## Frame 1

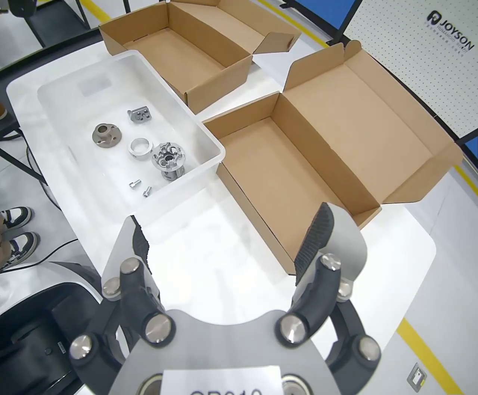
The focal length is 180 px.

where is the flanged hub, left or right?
left
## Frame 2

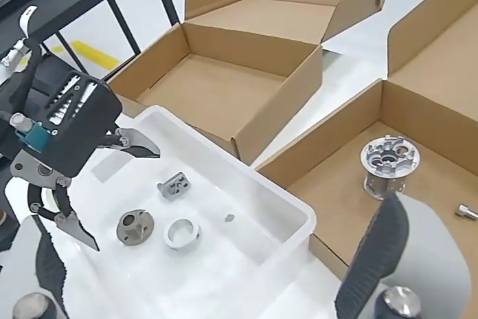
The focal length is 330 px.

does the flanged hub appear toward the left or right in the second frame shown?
left
